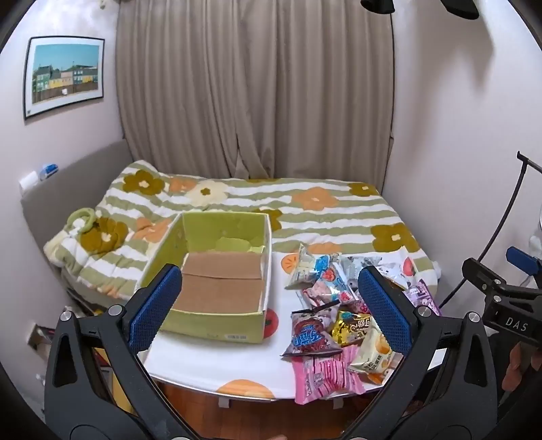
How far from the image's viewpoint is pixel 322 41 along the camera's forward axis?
1.138m

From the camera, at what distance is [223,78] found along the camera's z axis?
138.3 centimetres

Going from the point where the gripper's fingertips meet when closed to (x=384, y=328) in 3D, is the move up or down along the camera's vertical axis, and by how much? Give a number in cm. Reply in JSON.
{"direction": "down", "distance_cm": 2.6}

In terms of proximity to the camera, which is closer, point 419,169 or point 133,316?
point 133,316

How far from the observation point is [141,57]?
129.0 centimetres

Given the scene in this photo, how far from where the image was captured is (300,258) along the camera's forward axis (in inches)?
20.34

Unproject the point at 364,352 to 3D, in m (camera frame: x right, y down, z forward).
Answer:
(0.148, 0.228, 0.248)

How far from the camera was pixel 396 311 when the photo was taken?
0.072 meters

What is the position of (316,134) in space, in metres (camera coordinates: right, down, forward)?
(0.348, -0.563, 1.504)

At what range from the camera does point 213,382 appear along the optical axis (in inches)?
11.33

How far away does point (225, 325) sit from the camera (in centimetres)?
32.8

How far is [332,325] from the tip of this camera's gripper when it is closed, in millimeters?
297

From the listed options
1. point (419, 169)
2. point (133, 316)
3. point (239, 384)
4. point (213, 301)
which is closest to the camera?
point (133, 316)

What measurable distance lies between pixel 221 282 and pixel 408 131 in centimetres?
145.4

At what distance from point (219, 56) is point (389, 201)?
1.782 m

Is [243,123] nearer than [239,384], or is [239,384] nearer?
[239,384]

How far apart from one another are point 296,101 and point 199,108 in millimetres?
804

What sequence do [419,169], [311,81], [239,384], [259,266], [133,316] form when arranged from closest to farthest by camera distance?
[133,316]
[239,384]
[259,266]
[419,169]
[311,81]

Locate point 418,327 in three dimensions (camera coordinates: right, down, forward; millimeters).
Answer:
(62, 50, 60)

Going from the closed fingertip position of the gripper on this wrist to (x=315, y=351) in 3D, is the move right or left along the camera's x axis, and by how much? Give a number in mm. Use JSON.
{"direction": "right", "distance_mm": 80}

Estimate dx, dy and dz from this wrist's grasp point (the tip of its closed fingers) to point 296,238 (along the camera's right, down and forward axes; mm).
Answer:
(120, 108, 841)

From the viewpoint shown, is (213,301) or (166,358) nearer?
(166,358)

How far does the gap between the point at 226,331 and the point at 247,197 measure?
3.441 feet

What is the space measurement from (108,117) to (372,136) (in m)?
2.350

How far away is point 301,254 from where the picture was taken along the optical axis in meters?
0.523

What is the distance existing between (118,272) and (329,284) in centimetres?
86.5

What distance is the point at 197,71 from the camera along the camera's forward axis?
4.537ft
